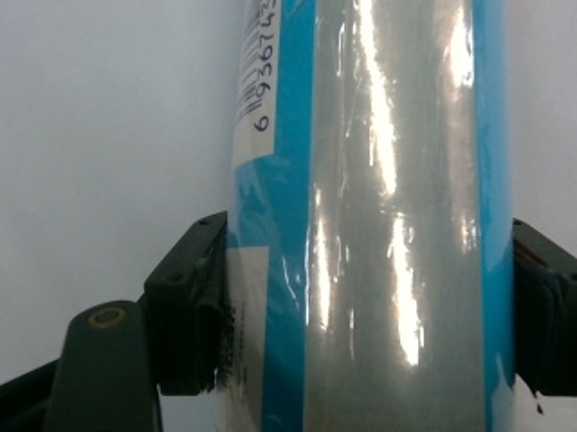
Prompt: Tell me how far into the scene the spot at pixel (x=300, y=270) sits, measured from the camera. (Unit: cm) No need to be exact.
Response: It's roughly 6 centimetres from the lens.

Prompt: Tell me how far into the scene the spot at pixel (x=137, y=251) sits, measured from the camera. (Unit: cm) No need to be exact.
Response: Maybe 12 centimetres.

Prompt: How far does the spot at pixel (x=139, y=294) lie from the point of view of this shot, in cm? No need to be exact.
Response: The depth is 12 centimetres.

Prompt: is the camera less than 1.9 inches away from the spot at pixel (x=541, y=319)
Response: Nope.

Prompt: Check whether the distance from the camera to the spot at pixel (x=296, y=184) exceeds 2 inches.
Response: Yep.

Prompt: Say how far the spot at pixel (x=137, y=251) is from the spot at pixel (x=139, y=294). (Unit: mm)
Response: Close to 13 millimetres.

